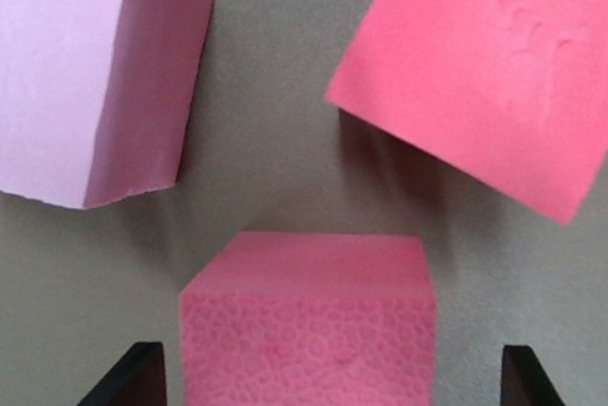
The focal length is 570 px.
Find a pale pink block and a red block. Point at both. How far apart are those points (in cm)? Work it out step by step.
Pale pink block: at (33, 45), depth ≈ 12.3 cm
Red block: at (307, 355), depth ≈ 13.2 cm
Gap in the image plane ≈ 9.1 cm
Depth gap = 13.2 − 12.3 = 0.9 cm
Straight-line distance = √(gap in the image plane² + depth gap²) = √(9.1² + 0.9²) = 9.1 cm
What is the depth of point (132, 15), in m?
0.127
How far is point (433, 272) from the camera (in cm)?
19.0
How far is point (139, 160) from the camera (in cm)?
15.0
